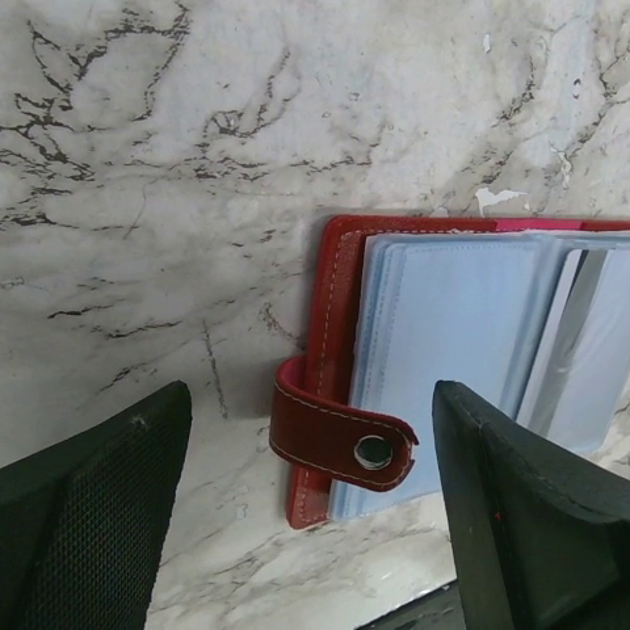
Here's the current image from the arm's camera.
Straight-line range from the fingertips to the red card holder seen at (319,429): 0.4 inches.
